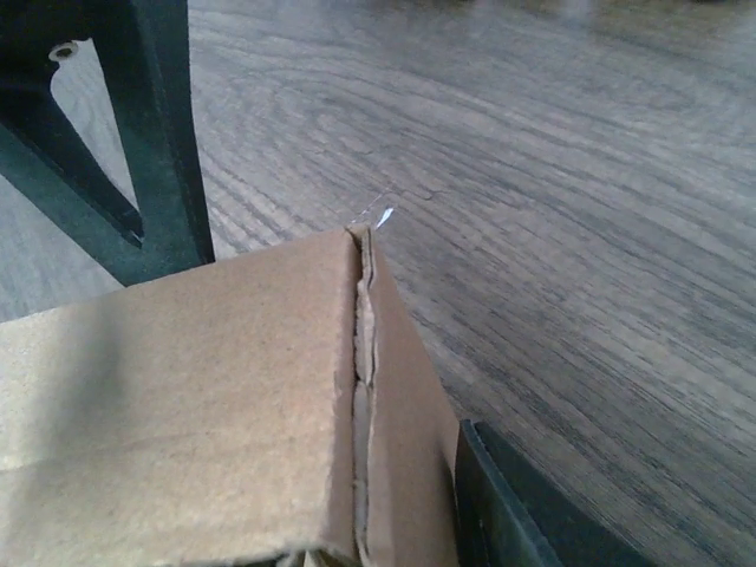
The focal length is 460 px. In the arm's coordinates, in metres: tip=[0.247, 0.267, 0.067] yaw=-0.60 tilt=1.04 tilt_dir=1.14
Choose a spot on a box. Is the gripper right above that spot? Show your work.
Box: pixel (242, 410)
Spot straight below the gripper: (383, 449)
Offset right in the image ≈ -0.007 m
Offset up in the image ≈ -0.005 m, ignoring height (the point only appears above the landing spot because of the viewpoint)
Image right, in the arm's axes = (cos(yaw), sin(yaw)) = (cos(-0.60), sin(-0.60)) = (0.825, -0.565)
Image up, in the arm's axes = (-sin(yaw), cos(yaw)) = (0.565, 0.825)
Move = offset right · image right + offset up · image up = -0.007 · (0.825, -0.565) + (-0.005) · (0.565, 0.825) = (-0.009, 0.000) m
Goal = tip + move = (0.247, 0.267) + (-0.009, 0.000) = (0.238, 0.267) m
Length of the move = √((-0.009)² + 0.000²) = 0.009 m
Lined up (within 0.02 m)? 0.009 < 0.02, so yes
